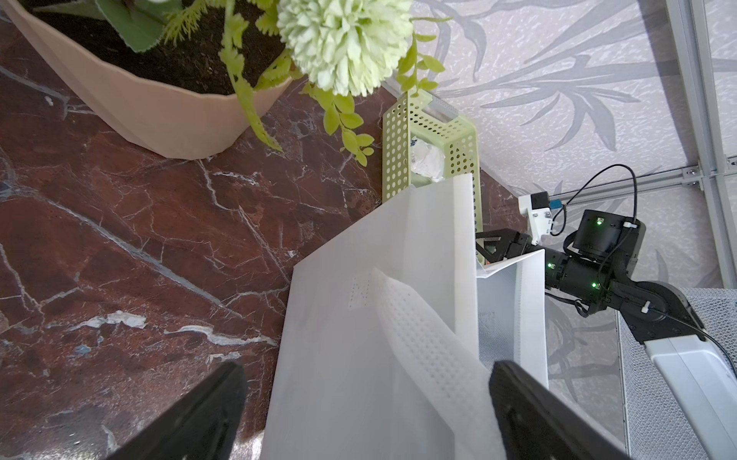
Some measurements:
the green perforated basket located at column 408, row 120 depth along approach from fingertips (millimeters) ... 426
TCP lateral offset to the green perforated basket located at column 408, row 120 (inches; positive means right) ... 2.9
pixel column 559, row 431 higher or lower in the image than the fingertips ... lower
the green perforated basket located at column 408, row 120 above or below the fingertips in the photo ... above
